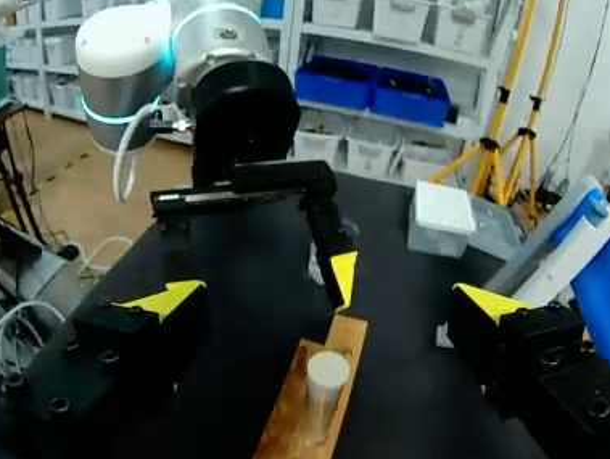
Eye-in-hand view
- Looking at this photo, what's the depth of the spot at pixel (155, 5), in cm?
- approx. 28.3 centimetres
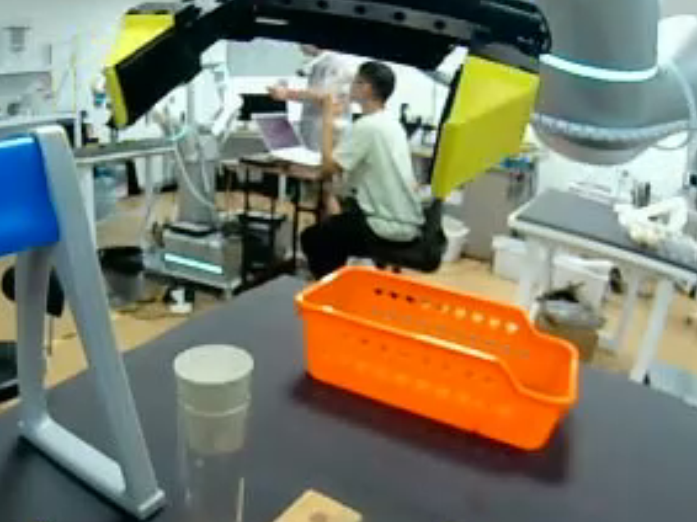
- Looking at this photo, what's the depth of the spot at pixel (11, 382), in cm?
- approx. 109.6 centimetres
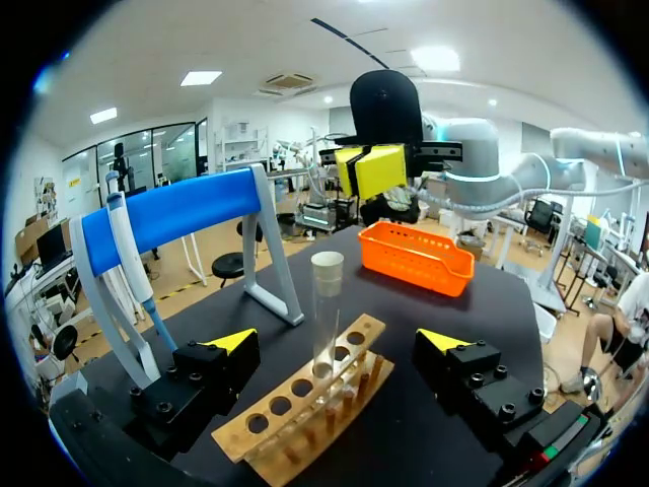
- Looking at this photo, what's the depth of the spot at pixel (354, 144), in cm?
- approx. 19.4 centimetres
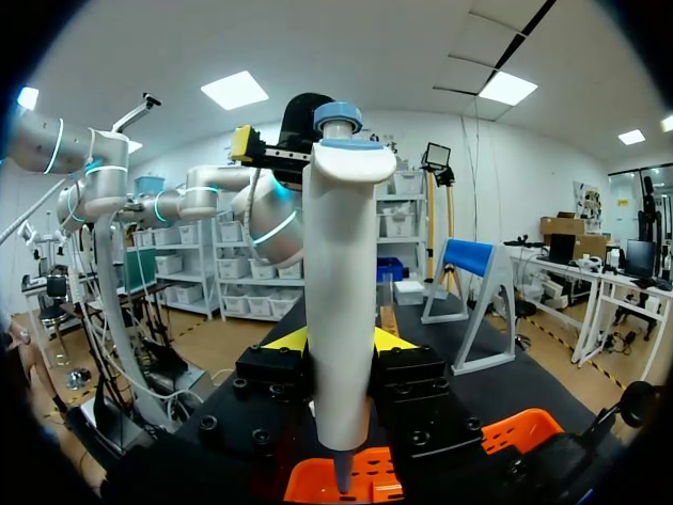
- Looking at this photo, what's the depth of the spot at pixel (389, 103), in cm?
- approx. 231.2 centimetres
